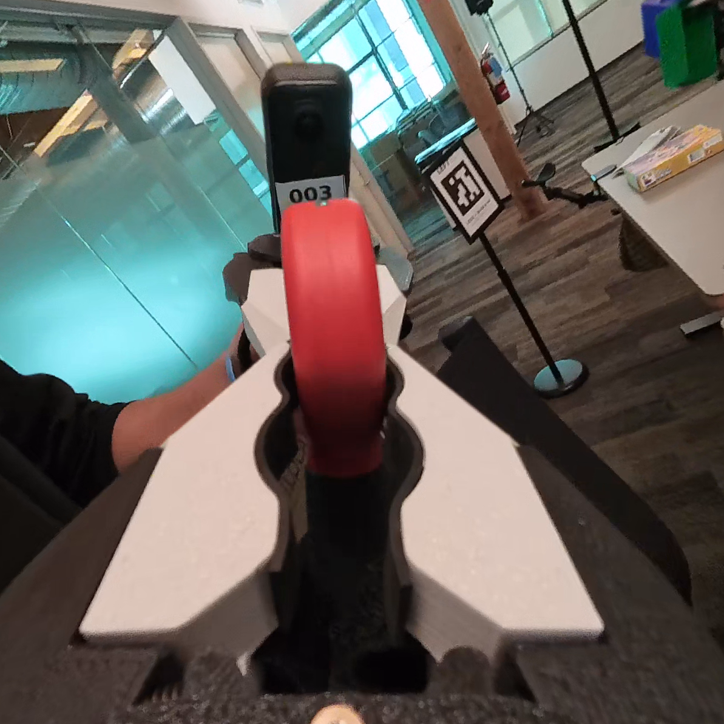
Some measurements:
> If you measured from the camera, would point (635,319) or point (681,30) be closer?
Point (635,319).
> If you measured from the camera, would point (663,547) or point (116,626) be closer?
Point (116,626).
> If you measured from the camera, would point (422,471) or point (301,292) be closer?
Point (422,471).
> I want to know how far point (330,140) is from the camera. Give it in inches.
Approximately 10.3 inches.
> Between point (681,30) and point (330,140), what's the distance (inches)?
Approximately 182.7 inches.
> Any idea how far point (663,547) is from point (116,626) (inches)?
Approximately 27.0 inches.
